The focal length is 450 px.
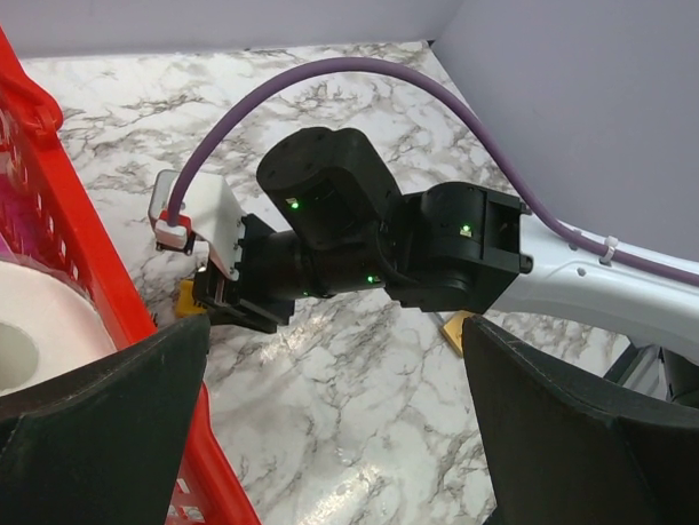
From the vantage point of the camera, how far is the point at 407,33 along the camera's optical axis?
867mm

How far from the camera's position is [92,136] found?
1.624 feet

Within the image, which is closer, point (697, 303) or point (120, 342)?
point (120, 342)

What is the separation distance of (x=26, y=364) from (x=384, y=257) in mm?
194

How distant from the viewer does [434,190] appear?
310 millimetres

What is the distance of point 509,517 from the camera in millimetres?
105

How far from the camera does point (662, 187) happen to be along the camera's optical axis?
724mm

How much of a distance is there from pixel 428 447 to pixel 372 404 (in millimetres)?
86

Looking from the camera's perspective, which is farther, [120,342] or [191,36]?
[191,36]

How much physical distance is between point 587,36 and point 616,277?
24.93 inches

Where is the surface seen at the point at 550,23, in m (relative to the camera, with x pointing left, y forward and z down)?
(-0.348, 0.769, -0.413)

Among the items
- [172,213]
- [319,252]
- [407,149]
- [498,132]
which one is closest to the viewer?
[172,213]

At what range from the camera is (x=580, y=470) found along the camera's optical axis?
7.1 cm

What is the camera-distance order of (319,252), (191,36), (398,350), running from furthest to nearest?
(191,36), (398,350), (319,252)

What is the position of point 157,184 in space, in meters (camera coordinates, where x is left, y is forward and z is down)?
(0.129, 0.300, -0.052)

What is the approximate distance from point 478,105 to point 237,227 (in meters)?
0.74

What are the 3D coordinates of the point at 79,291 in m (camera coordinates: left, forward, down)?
(0.139, 0.230, 0.015)

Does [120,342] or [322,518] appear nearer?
[120,342]

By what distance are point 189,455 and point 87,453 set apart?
0.13 meters

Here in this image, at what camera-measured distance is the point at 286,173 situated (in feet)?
0.89

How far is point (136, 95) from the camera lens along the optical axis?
0.55 m

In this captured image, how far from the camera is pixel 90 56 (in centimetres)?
54.0

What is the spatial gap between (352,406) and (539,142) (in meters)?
0.64
